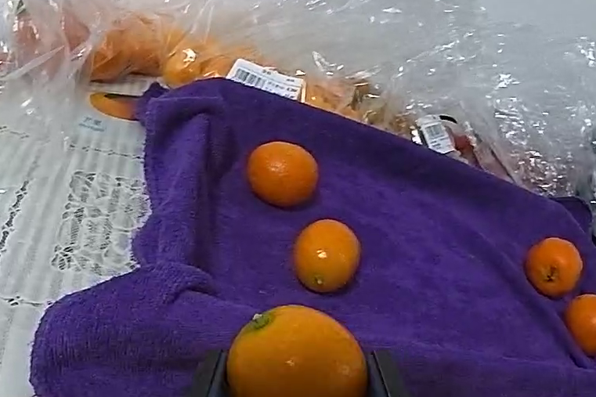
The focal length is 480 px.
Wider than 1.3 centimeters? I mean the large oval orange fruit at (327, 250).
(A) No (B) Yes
B
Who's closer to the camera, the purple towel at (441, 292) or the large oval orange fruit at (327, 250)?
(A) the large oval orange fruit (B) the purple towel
A
